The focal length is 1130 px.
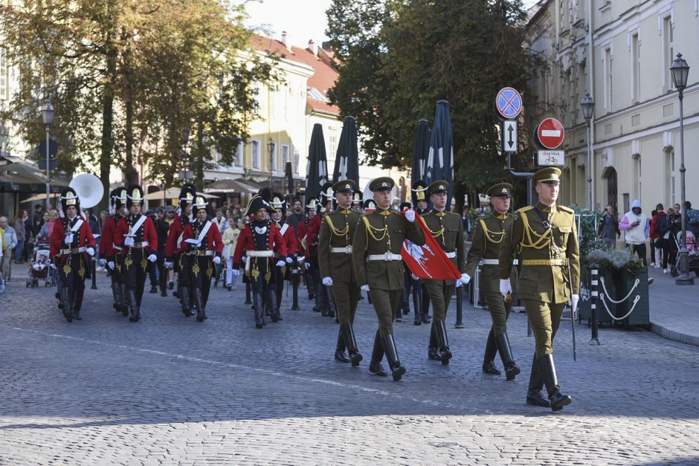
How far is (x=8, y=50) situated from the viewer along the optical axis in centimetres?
3647

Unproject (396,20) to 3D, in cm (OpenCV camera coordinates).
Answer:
(195, -876, 4659)

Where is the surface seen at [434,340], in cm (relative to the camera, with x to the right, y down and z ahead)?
(90, 114, 1202)

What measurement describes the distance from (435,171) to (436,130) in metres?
0.70

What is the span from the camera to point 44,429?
27.0 feet

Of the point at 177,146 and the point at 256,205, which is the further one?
the point at 177,146

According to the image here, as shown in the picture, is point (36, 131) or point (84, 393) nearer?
point (84, 393)

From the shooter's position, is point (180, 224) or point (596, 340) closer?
point (596, 340)

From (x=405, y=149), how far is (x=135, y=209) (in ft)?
100

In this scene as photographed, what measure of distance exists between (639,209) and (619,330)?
13.1 metres

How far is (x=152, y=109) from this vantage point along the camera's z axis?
35625mm

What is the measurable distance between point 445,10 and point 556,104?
672 centimetres

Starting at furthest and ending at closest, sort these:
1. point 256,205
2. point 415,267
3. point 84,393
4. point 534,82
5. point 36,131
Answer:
1. point 534,82
2. point 36,131
3. point 256,205
4. point 415,267
5. point 84,393

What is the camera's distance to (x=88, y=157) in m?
39.7

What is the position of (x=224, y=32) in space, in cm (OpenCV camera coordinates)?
(-429, -691, 3891)

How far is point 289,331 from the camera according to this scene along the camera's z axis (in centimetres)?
1573

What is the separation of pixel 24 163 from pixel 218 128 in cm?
778

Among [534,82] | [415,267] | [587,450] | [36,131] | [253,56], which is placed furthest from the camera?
[534,82]

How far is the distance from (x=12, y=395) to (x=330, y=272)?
3.75m

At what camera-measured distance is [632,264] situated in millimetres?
15953

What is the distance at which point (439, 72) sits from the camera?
4234 cm

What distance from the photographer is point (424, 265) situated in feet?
39.2

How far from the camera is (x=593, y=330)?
14.1 metres
